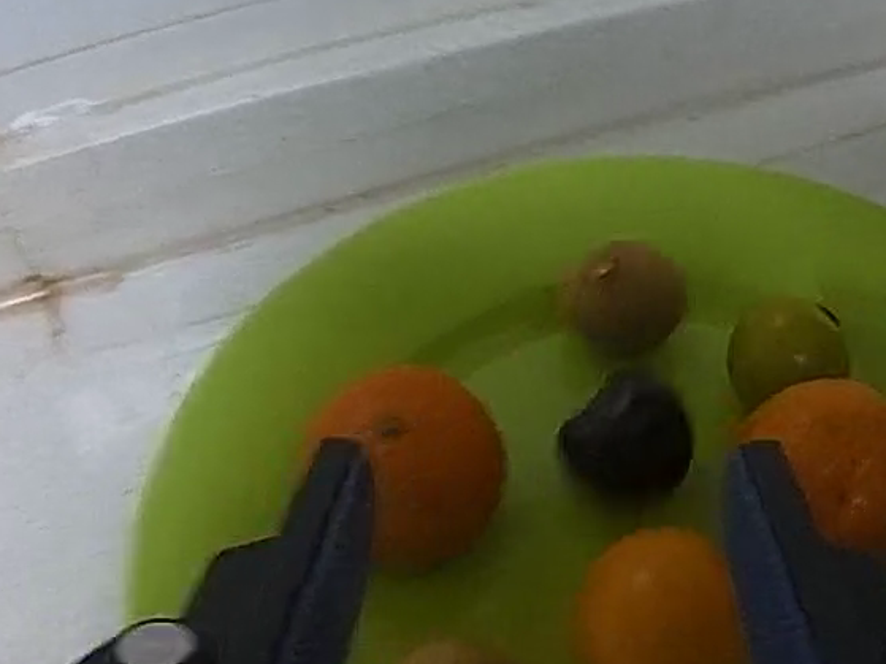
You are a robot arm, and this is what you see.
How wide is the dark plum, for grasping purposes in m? about 0.026 metres
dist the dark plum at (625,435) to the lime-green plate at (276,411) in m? about 0.076 metres
